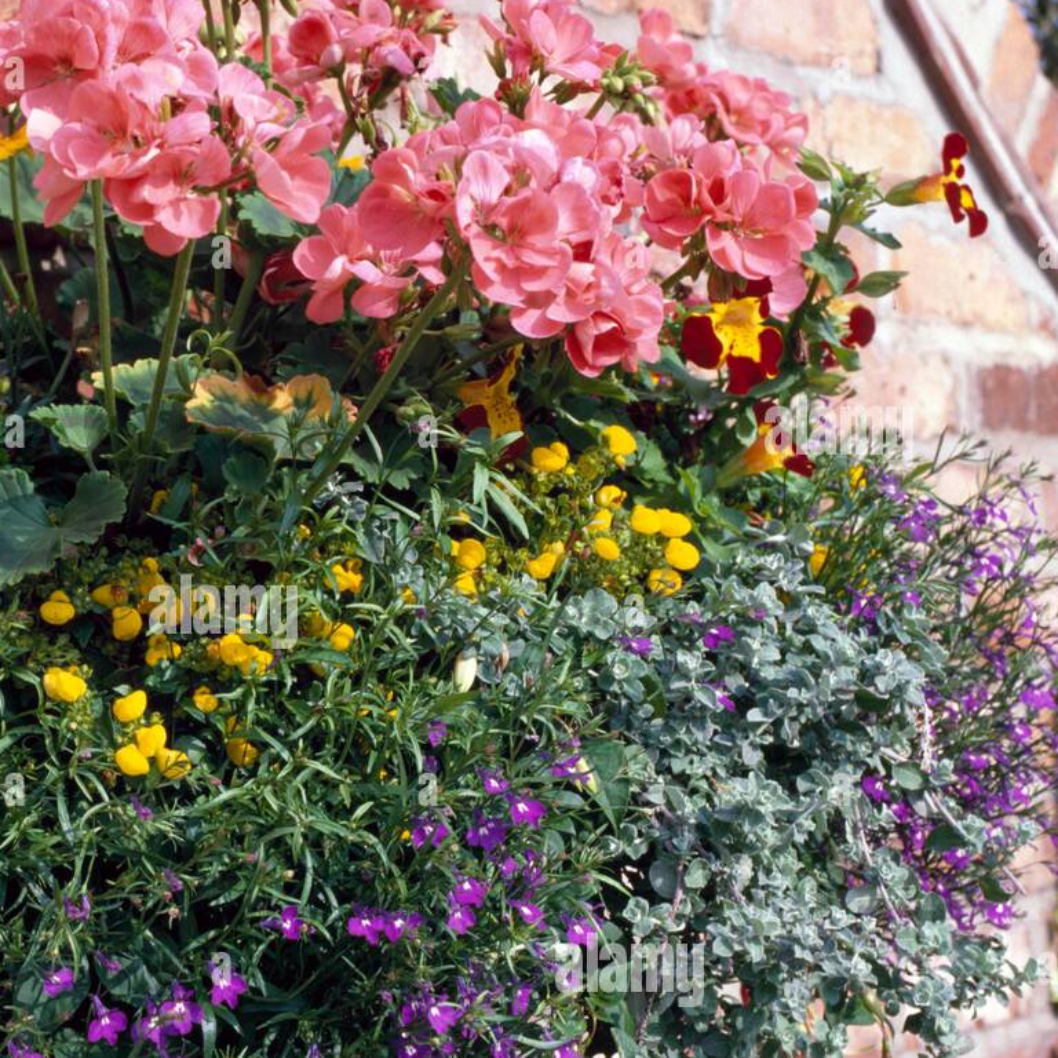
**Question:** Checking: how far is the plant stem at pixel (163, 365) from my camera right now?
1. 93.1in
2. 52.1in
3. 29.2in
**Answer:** 2

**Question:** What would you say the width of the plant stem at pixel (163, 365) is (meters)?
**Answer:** 0.006m

